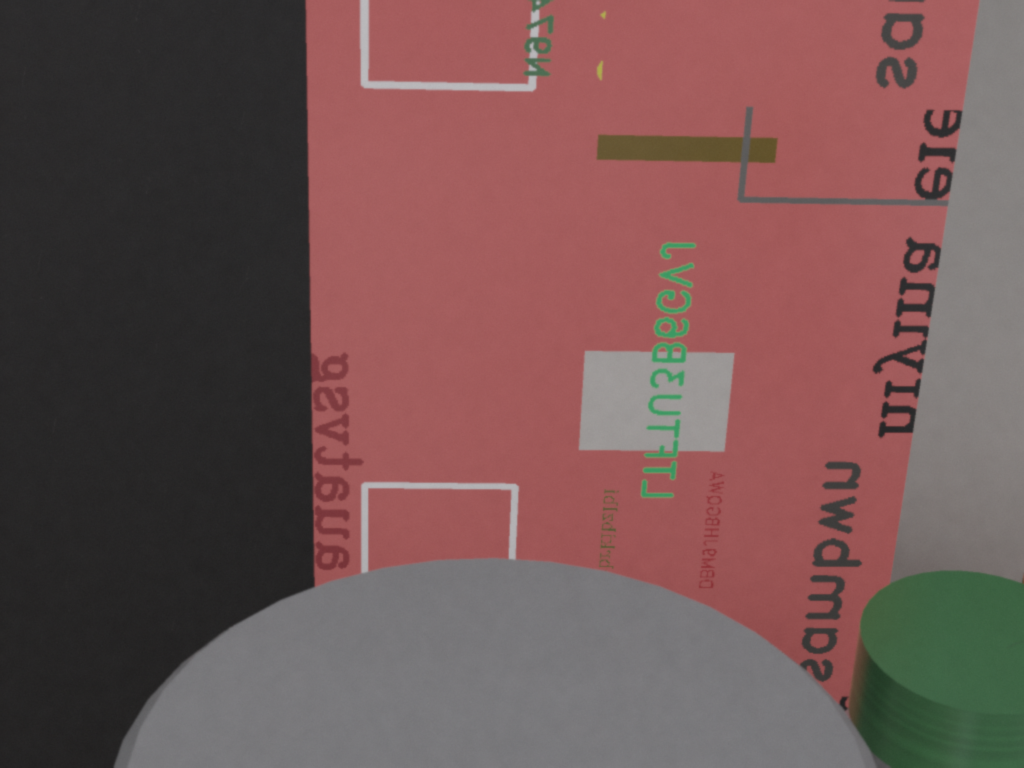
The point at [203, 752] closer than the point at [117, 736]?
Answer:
Yes.
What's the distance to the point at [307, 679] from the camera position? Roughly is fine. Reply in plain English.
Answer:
The depth of the point at [307, 679] is 235mm.
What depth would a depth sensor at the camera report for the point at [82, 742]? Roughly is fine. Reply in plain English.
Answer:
From where the picture was taken, the point at [82, 742] is about 932mm away.
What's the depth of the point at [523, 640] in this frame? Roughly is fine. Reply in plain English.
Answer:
In camera coordinates, the point at [523, 640] has a depth of 243mm.
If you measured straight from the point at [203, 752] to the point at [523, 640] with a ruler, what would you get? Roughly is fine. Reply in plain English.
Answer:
The point at [523, 640] lies at a distance from the point at [203, 752] of about 39mm.
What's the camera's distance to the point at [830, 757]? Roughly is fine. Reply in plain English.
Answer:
In this image, the depth of the point at [830, 757] is roughly 227mm.
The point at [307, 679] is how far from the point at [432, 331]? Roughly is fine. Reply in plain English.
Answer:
Measured in 3D, the distance from the point at [432, 331] to the point at [307, 679] is 114mm.
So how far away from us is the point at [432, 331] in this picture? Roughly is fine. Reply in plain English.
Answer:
From the viewpoint of this photo, the point at [432, 331] is 342mm away.
